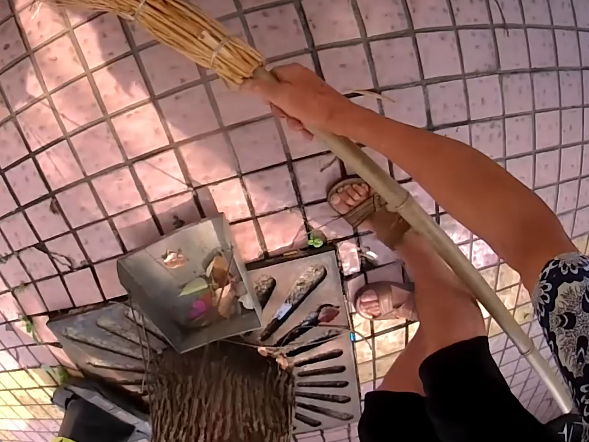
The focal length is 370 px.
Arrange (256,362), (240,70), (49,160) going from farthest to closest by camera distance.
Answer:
(256,362) → (49,160) → (240,70)

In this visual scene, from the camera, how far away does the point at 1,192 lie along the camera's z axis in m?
0.69

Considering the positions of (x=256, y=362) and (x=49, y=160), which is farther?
(x=256, y=362)

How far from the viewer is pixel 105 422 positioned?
0.90 meters

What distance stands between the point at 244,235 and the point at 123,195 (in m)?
0.28

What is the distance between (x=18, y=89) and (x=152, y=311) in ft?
2.02

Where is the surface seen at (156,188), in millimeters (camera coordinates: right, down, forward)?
(-295, -74, 756)

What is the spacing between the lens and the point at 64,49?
0.58 meters

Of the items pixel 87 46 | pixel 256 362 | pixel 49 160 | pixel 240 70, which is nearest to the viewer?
pixel 240 70

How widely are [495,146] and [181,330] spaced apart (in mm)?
905

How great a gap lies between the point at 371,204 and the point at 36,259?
2.754 feet

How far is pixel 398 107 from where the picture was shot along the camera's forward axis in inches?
29.16

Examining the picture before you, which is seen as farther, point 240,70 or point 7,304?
point 7,304

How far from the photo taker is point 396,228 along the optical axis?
2.516ft

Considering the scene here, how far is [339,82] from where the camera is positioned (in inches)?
27.48

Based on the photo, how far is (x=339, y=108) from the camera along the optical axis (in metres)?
0.41

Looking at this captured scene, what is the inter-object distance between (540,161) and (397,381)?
706mm

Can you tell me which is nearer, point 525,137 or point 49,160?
point 49,160

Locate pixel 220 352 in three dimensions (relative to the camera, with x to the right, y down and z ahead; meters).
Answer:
(-0.190, 0.345, 0.914)

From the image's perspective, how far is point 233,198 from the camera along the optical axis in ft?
2.59

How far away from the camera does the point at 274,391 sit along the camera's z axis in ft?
3.06

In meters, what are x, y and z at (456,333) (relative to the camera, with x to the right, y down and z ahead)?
(0.228, 0.145, 0.457)

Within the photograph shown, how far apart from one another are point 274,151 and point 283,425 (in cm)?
67.3
